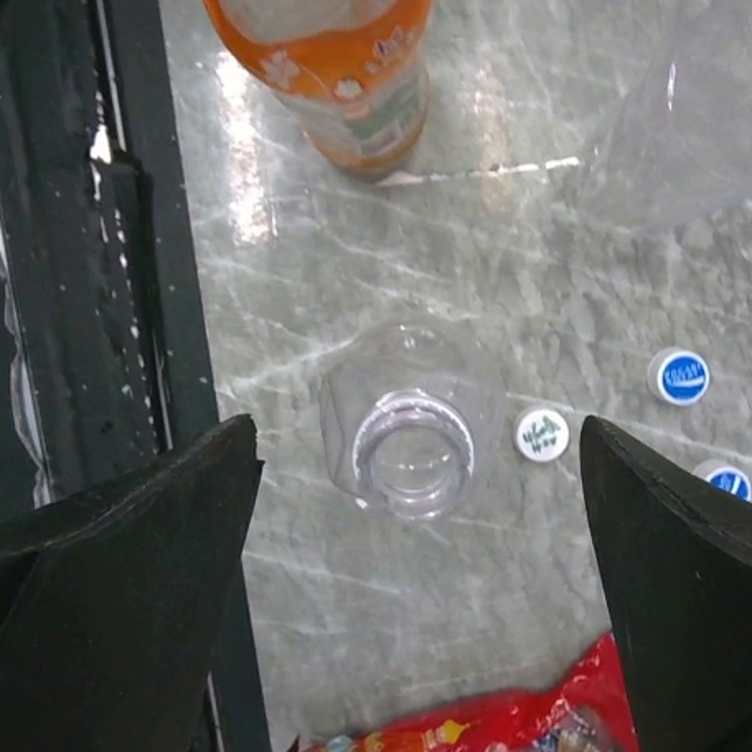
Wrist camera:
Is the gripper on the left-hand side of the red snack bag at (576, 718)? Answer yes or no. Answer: Yes.
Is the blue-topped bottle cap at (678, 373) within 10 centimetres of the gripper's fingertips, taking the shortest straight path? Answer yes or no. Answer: No.
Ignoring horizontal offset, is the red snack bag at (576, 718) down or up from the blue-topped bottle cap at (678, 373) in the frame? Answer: down
